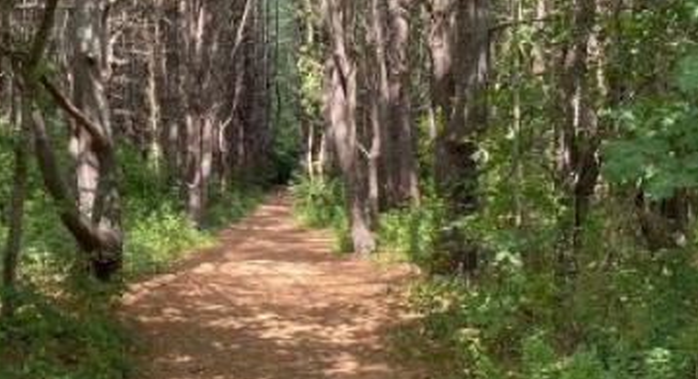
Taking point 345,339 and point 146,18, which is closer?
point 345,339

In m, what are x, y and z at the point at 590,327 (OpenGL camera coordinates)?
(1.98, -1.15, -8.19)

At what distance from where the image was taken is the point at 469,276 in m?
11.9

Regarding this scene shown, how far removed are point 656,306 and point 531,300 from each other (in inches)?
54.0

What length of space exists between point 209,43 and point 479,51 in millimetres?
13731

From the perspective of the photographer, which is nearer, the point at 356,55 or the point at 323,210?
the point at 356,55

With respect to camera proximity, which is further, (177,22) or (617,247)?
(177,22)

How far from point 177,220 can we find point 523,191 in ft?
38.5

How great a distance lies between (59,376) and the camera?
761 cm

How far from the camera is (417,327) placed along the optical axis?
1039cm

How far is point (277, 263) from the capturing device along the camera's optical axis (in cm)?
1672

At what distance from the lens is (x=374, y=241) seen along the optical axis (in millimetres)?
18088

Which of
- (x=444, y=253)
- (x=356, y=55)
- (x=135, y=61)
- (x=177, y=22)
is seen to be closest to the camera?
(x=444, y=253)

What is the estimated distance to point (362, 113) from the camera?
30.8m

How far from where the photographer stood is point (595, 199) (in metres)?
11.6

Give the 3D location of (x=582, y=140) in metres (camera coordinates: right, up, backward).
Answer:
(2.31, 0.48, -9.93)

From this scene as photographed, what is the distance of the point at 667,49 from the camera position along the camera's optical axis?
8491mm

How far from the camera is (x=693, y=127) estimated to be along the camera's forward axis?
260 inches

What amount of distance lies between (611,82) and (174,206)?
15278 millimetres

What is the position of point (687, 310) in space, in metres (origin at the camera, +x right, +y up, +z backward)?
(2.77, -1.01, -8.27)

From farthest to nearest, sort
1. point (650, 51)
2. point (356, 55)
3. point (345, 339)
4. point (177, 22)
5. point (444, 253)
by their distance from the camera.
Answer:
point (177, 22)
point (356, 55)
point (444, 253)
point (345, 339)
point (650, 51)

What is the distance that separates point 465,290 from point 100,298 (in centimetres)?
417

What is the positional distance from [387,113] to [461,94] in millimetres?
11922
